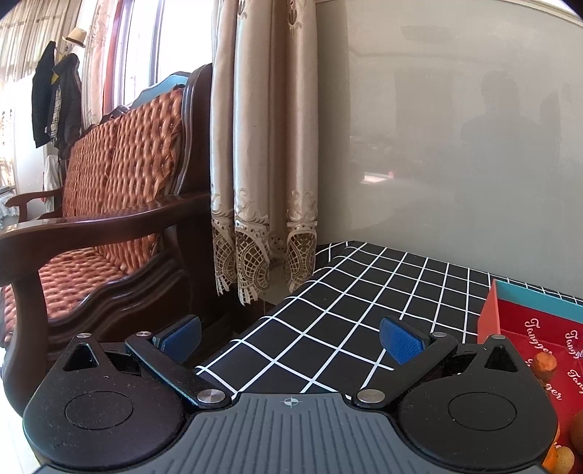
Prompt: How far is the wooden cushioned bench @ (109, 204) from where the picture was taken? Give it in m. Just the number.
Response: 0.757

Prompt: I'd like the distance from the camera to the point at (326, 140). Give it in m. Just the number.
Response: 0.518

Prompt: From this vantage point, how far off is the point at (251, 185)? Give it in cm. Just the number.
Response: 46.0

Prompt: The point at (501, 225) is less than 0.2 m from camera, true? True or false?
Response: false

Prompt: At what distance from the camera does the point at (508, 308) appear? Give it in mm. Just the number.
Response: 227

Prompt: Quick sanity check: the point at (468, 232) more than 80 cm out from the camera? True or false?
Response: false

